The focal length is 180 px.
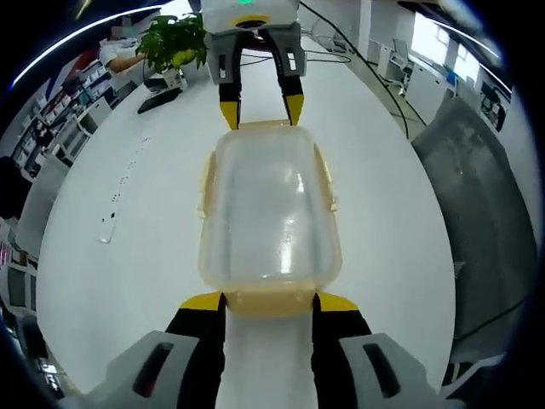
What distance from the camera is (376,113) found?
0.317 metres

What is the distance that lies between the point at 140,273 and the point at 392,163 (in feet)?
1.394

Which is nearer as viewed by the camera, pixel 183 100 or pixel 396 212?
pixel 396 212

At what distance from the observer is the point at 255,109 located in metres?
0.336

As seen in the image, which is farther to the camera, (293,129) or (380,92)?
(380,92)

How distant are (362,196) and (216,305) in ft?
0.711

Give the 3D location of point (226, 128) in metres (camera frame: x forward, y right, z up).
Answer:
(0.310, -0.082, 0.157)

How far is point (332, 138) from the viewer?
0.277 metres

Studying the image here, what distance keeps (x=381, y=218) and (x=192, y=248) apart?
244 mm

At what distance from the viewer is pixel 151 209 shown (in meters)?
0.238

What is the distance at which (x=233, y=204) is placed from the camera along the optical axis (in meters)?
0.204

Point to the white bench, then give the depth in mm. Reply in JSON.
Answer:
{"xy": [128, 256], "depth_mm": 204}

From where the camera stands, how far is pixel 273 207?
0.196 m

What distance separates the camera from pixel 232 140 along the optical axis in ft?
0.642

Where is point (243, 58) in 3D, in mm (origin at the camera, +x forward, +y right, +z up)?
(590, -119, 690)

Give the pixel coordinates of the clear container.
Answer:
[268,213]

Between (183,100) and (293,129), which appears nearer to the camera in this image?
(293,129)

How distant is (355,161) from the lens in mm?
250

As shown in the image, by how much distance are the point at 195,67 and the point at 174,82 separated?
114 millimetres
